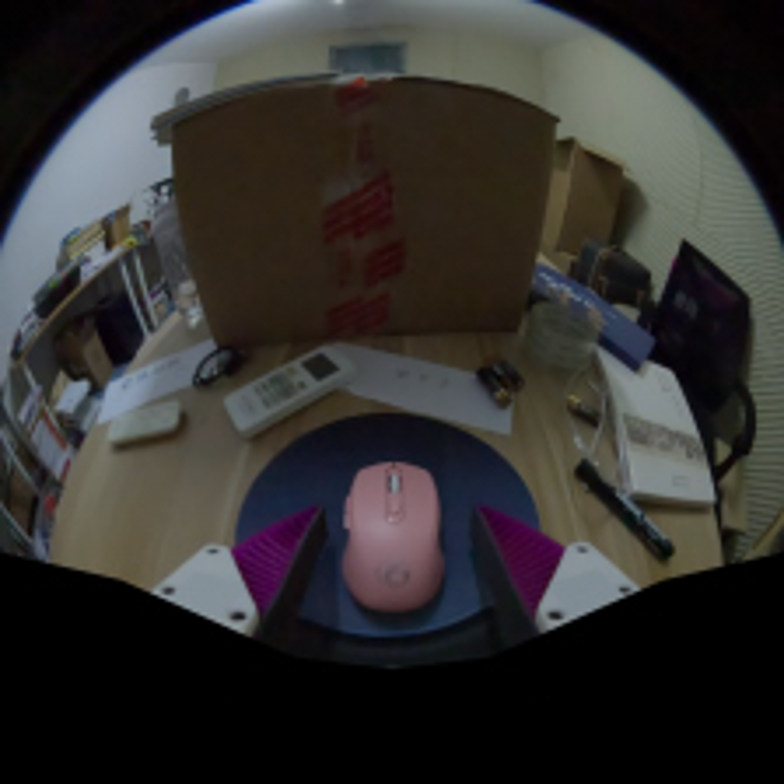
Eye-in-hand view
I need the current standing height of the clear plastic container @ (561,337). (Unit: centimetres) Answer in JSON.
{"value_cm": 5.2}
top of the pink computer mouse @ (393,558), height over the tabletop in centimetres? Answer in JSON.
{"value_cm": 4.2}
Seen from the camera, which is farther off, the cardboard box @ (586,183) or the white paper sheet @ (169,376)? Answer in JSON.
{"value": "cardboard box"}
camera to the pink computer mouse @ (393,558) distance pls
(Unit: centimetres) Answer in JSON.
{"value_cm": 15.6}
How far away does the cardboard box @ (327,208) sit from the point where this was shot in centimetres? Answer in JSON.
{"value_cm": 25.5}
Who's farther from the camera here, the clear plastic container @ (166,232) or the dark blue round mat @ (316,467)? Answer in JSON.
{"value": "clear plastic container"}
